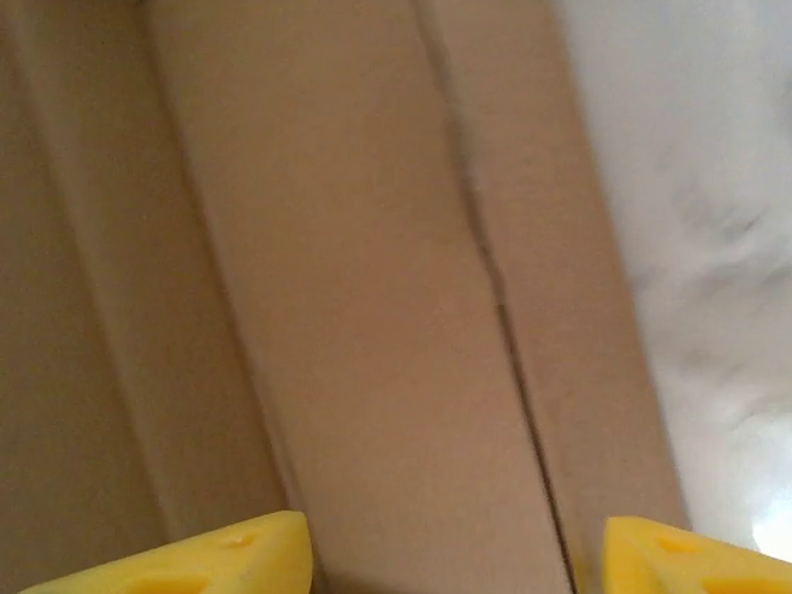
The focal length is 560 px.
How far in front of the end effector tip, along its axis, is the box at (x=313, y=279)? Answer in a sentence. Moving straight along its axis, the tool tip reaches the level of the box at (x=313, y=279) after 109 mm.
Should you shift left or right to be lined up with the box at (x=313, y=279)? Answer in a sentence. From the hand's current position, the box at (x=313, y=279) is to the left.
